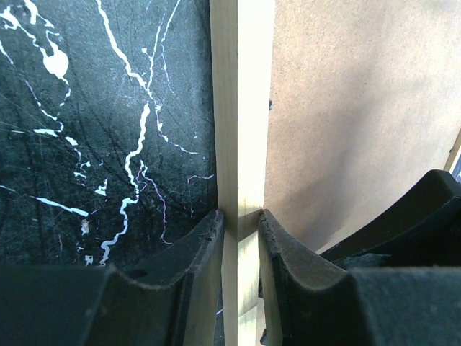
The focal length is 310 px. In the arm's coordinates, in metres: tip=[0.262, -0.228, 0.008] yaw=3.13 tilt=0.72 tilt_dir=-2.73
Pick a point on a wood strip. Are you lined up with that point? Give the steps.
Wood strip: pixel (240, 17)
Going straight down, the gripper lands at: (237, 213)
Gap right in the image ≈ -0.002 m
Gap up in the image ≈ 0.085 m
Image right, in the arm's axes = (cos(yaw), sin(yaw)) = (cos(3.13), sin(3.13)) = (-1.000, 0.012)
Image up, in the arm's axes = (-sin(yaw), cos(yaw)) = (-0.012, -1.000)
Move = gap right × image right + gap up × image up = -0.002 × (-1.000, 0.012) + 0.085 × (-0.012, -1.000) = (0.001, -0.085) m
Target = tip + move = (0.262, -0.228) + (0.001, -0.085) = (0.263, -0.313) m
Distance to move = √(0.001² + (-0.085)²) = 0.085 m
Lined up (within 0.02 m)? 0.085 ≥ 0.02, so no
